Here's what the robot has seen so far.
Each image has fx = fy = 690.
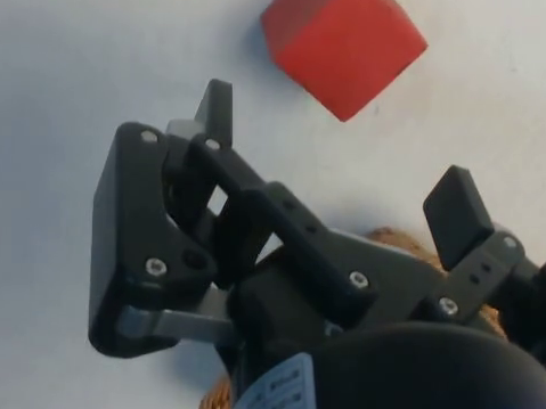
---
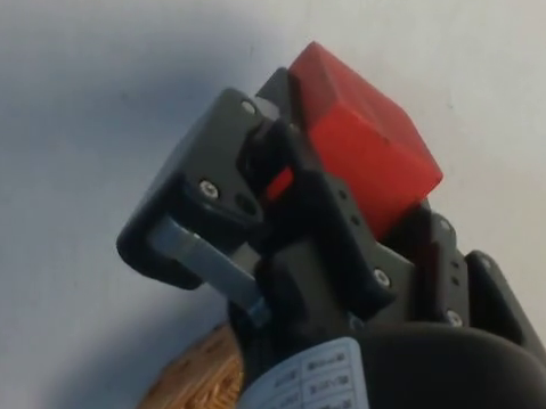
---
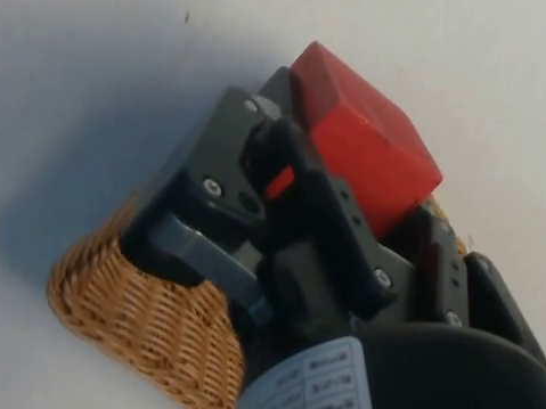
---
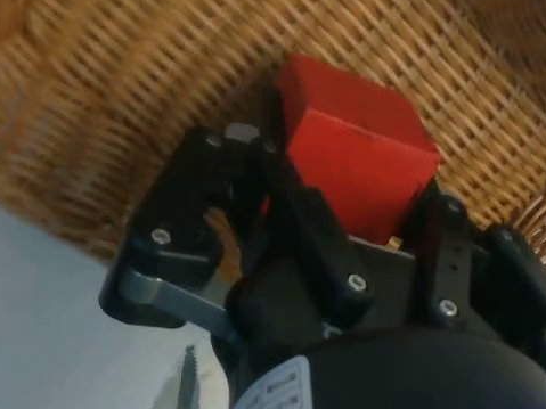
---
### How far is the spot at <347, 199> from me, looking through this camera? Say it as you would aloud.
nine inches

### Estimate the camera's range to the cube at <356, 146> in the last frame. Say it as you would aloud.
eight inches

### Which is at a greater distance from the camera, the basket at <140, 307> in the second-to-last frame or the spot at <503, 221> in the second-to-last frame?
the spot at <503, 221> in the second-to-last frame

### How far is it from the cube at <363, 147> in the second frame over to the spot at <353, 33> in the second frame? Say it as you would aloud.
five inches

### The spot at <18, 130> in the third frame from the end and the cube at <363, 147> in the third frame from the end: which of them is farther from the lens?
the spot at <18, 130> in the third frame from the end

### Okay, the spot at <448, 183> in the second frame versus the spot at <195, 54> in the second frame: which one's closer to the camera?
the spot at <195, 54> in the second frame

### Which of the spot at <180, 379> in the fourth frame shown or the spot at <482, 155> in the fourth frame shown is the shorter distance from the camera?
the spot at <482, 155> in the fourth frame shown

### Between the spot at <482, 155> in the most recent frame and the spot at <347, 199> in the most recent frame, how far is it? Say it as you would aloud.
five inches

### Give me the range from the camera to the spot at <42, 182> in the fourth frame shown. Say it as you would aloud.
ten inches

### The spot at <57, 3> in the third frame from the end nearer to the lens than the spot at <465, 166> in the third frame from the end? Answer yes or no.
yes

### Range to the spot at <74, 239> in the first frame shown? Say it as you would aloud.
sixteen inches

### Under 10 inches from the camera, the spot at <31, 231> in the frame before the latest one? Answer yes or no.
no

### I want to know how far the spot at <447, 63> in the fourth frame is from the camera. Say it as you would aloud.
twelve inches

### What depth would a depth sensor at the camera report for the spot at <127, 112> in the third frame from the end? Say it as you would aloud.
thirteen inches

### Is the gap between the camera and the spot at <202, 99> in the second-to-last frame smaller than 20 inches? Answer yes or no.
yes

